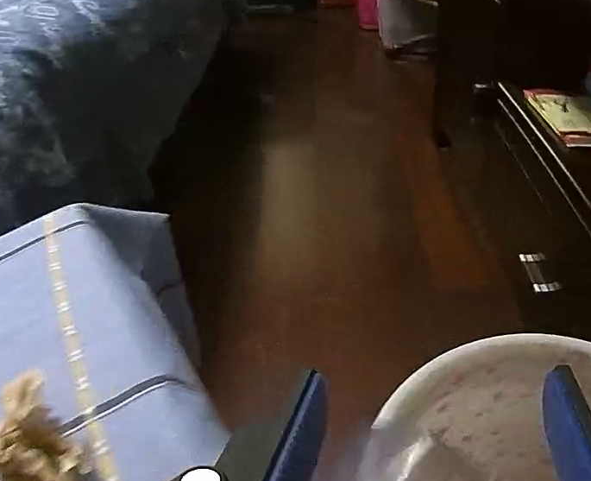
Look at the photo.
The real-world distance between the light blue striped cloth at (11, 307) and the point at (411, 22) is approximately 1915 millimeters.
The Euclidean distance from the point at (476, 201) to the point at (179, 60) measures 778 millimeters.
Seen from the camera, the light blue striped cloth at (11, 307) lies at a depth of 297 millimeters.
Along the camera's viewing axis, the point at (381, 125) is 1544 millimeters out.
